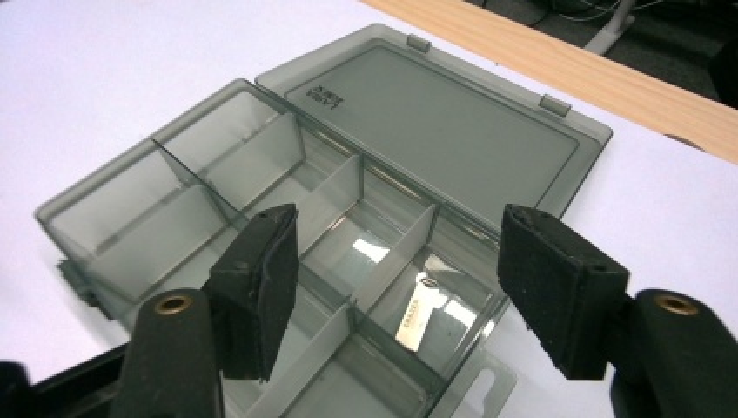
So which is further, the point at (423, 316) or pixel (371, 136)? pixel (371, 136)
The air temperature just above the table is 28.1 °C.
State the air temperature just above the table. 28.1 °C
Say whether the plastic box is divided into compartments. Yes, it is.
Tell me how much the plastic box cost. Can't tell from the photo.
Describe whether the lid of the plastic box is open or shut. Open.
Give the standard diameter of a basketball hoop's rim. 18 inches (about 46 cm)
